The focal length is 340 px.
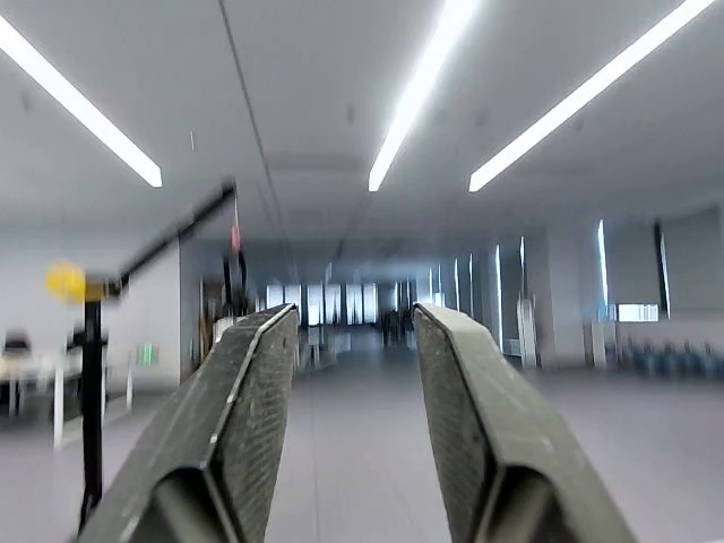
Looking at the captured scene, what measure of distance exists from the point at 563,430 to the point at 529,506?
1.3 cm

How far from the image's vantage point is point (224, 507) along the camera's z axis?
60 mm

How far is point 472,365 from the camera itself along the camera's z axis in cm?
6.3

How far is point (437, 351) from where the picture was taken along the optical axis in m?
0.074

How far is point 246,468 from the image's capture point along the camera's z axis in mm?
63

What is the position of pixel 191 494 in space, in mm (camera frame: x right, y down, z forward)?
(-28, 34, 58)

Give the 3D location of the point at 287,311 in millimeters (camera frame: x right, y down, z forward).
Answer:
(-17, 4, 85)

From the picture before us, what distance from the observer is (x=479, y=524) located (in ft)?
0.193

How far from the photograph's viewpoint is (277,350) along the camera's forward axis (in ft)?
0.255

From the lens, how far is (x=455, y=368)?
0.213 feet

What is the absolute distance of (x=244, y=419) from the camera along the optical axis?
62mm

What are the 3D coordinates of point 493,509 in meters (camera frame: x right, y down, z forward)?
(0.022, 0.035, 0.057)

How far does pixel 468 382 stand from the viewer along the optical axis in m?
0.061
